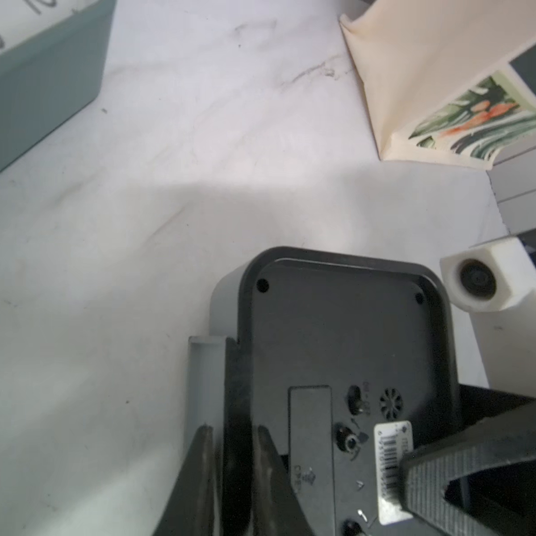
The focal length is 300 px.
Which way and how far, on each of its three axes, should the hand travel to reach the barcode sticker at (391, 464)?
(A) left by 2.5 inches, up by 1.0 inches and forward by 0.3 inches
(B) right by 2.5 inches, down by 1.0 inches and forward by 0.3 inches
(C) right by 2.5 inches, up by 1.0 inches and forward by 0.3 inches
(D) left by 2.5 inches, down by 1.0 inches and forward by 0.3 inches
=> B
